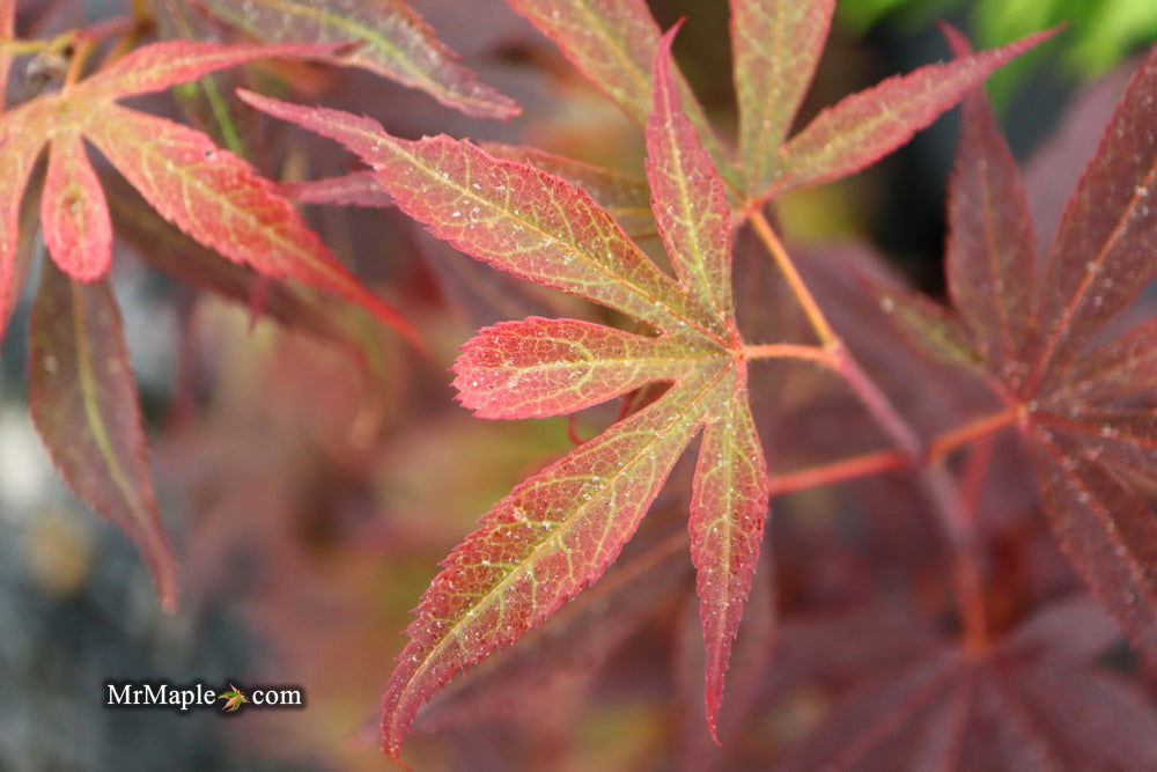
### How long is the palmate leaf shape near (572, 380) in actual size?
6.5cm

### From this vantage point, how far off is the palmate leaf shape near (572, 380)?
11.8cm

